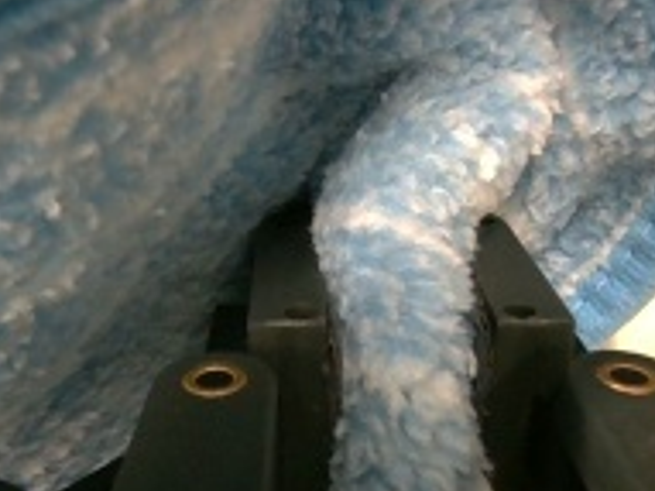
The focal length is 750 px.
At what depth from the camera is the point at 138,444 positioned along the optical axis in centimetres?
6.6

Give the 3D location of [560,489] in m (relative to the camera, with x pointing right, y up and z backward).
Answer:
(0.025, -0.026, -0.079)

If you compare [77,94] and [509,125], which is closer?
[77,94]

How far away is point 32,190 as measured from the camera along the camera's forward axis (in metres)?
0.071

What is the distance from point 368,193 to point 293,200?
0.53 inches

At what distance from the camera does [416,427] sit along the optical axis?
0.081m

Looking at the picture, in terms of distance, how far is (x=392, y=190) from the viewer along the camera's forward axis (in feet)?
0.314

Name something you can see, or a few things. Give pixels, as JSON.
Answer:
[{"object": "plush fabric", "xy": [114, 183]}]

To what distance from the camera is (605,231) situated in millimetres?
121

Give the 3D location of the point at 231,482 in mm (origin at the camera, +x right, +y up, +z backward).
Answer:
(-8, -20, -61)

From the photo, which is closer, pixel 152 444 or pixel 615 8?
pixel 152 444

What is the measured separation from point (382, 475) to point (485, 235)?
36mm

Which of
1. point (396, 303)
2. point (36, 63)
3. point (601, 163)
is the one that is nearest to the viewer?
point (36, 63)

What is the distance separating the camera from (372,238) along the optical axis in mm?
93

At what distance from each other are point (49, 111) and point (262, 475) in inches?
1.49

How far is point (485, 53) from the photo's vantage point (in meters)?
0.098

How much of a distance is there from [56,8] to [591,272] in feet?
0.310

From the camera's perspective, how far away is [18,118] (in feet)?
0.219
